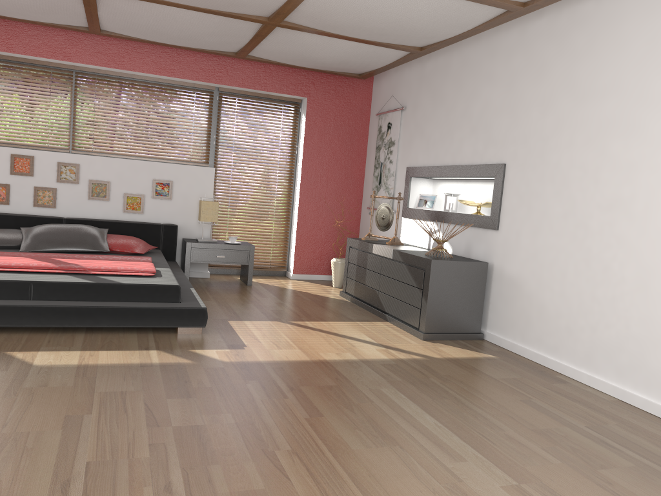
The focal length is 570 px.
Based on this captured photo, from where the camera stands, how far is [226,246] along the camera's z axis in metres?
5.88

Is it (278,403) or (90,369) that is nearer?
(278,403)

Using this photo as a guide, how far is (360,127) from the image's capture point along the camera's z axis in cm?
681

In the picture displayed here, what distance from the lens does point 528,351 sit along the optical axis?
400cm

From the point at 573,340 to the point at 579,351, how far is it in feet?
0.26

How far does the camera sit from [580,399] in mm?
3210

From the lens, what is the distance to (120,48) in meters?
5.82

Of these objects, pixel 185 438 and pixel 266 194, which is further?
pixel 266 194

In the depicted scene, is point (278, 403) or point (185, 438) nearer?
point (185, 438)

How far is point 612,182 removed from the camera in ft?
11.2

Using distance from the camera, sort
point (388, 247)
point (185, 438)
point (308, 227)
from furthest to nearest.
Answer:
point (308, 227)
point (388, 247)
point (185, 438)

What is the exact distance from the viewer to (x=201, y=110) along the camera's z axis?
633cm

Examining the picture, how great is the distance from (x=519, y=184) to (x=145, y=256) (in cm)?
332

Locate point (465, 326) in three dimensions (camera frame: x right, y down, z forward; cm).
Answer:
(104, 60, 441)

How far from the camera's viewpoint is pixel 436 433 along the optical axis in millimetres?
2557

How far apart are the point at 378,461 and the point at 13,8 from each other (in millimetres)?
4698

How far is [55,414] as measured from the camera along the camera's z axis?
7.87ft

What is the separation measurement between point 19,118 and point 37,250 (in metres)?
1.69

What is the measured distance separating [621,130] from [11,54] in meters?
5.43

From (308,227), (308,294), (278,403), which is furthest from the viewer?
(308,227)

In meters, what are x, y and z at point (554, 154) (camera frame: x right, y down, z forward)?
(1.52, -0.63, 3.88)

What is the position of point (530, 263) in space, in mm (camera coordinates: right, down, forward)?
(1417, 108, 4060)

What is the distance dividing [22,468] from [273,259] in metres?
4.98
